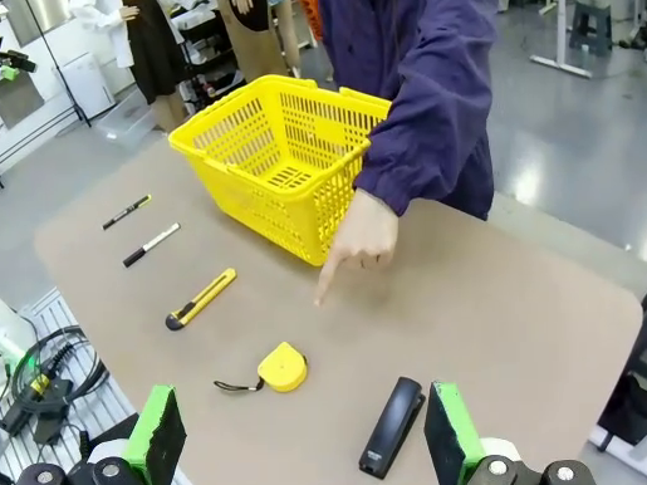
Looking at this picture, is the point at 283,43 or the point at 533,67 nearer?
the point at 283,43

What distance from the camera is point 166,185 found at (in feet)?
3.312

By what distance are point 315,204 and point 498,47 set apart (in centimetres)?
340.2

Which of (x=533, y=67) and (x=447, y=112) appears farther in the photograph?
(x=533, y=67)

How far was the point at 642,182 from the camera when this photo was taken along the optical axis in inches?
77.92

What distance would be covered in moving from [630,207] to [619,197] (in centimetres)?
8.1

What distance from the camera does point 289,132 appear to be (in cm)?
90.6

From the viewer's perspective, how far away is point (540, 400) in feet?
1.642

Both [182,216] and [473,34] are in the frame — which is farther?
[182,216]

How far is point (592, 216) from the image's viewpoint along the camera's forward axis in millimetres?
1885

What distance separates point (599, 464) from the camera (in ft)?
3.757

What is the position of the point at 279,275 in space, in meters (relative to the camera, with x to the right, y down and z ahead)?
(-0.071, 0.054, 0.736)

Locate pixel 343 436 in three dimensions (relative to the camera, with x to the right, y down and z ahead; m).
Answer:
(0.027, 0.237, 0.525)

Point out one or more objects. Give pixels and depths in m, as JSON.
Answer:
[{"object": "tape measure", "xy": [282, 368], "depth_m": 0.585}]

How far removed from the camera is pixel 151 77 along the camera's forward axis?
2.208 m

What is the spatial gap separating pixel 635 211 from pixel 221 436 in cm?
213.8

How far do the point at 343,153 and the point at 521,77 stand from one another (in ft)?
8.804

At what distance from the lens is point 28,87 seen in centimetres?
332.2
